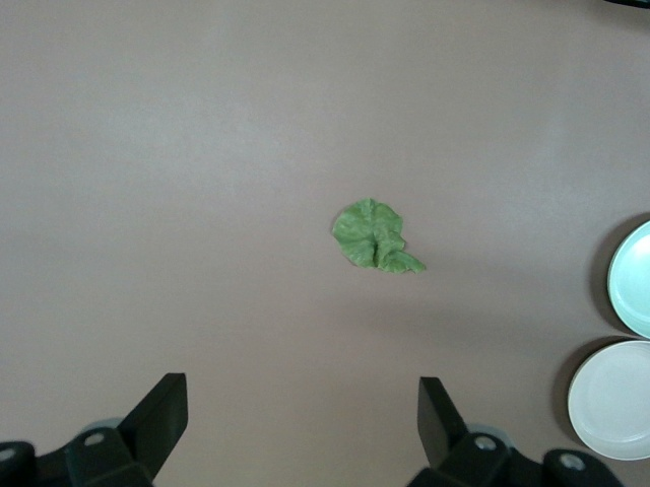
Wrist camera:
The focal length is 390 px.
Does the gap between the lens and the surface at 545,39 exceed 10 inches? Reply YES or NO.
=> YES.
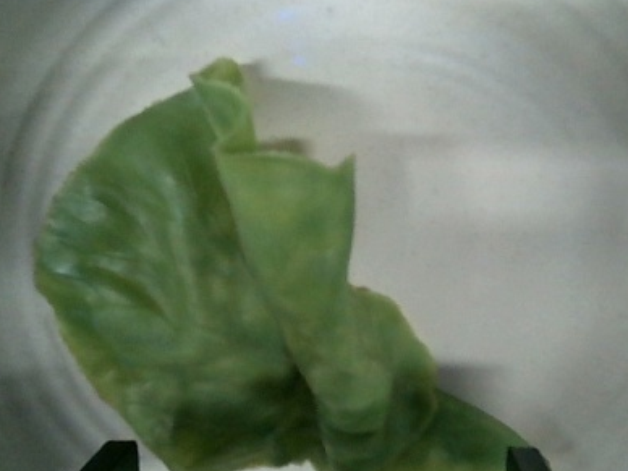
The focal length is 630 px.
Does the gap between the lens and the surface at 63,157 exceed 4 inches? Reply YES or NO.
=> YES.
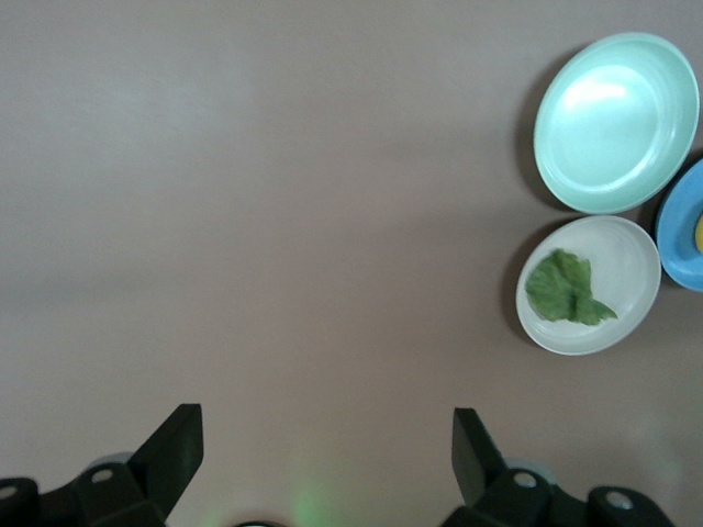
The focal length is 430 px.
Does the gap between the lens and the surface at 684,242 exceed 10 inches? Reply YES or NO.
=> YES.
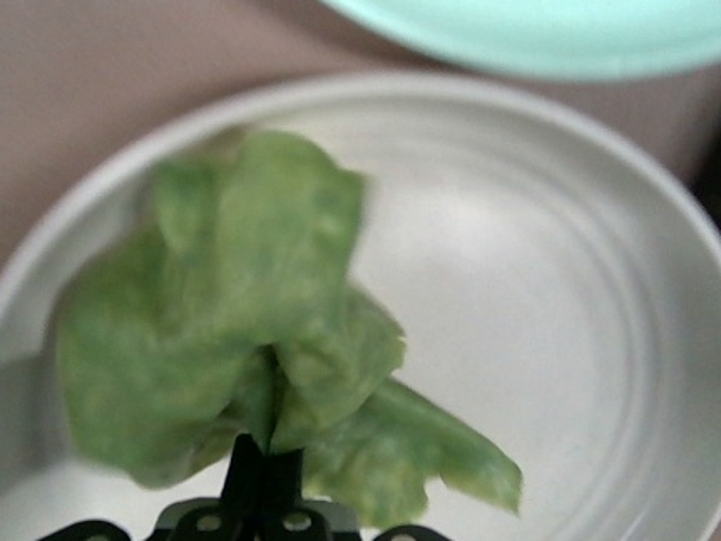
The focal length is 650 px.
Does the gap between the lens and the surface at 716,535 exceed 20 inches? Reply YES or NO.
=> NO.
